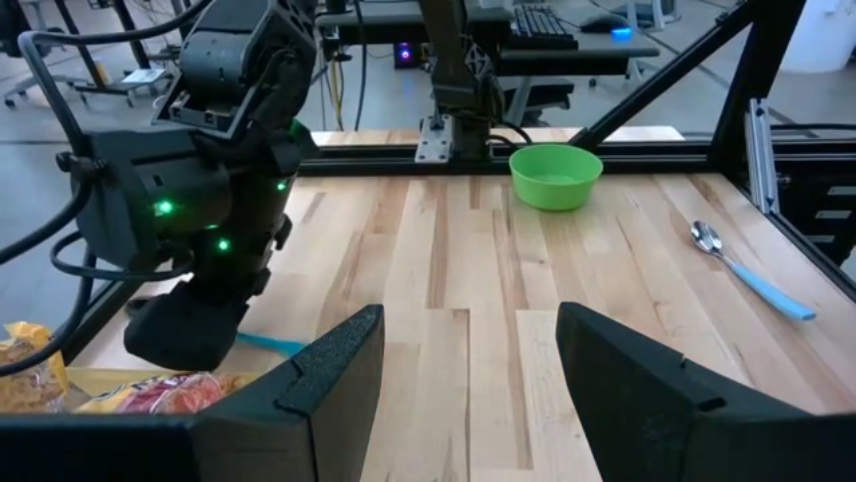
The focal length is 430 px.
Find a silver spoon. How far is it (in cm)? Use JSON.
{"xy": [705, 238], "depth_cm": 48.4}
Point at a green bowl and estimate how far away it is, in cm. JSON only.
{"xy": [557, 169], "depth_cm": 61.2}
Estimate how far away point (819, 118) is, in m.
2.911
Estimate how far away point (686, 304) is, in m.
0.414
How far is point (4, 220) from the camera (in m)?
2.420
